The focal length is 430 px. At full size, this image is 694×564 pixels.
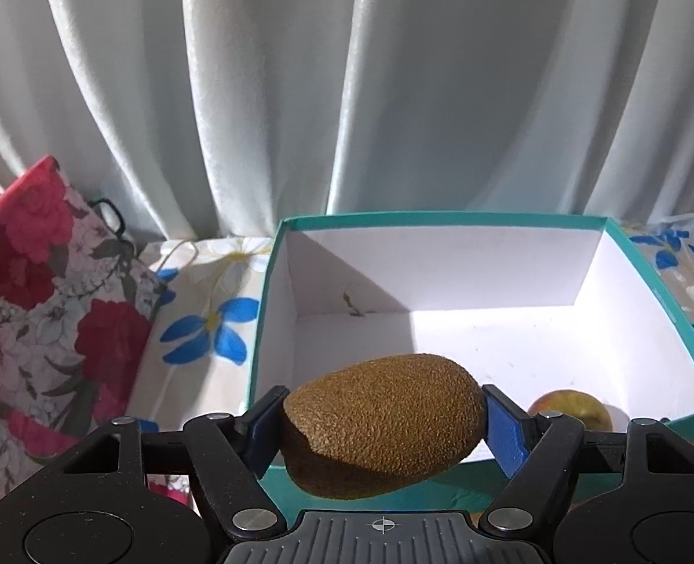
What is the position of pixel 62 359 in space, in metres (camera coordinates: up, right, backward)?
(-0.060, -0.231, -0.291)

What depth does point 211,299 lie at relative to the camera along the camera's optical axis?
1.400 ft

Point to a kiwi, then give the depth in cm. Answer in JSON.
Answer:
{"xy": [384, 425], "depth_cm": 11.3}

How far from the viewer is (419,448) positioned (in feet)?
0.365

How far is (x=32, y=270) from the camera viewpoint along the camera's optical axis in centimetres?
28.2

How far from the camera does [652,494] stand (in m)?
0.056

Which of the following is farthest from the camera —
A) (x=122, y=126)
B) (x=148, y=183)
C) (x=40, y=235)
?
(x=148, y=183)

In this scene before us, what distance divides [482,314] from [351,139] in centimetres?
21.1

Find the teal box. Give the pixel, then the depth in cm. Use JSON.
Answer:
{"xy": [665, 306], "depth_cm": 25.9}

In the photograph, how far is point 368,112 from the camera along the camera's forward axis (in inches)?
15.49

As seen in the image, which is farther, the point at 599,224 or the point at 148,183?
the point at 148,183

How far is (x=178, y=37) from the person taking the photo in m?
0.358

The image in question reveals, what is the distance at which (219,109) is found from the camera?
0.377 m

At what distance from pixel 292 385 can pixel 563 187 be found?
408 millimetres

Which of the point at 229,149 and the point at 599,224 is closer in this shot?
the point at 599,224

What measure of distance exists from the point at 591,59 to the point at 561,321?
0.950 feet

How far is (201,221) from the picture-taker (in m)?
0.504

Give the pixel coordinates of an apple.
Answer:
[569,408]

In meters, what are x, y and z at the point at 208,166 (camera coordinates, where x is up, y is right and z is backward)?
(0.121, -0.147, -0.428)

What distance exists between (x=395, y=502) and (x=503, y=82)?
404 mm
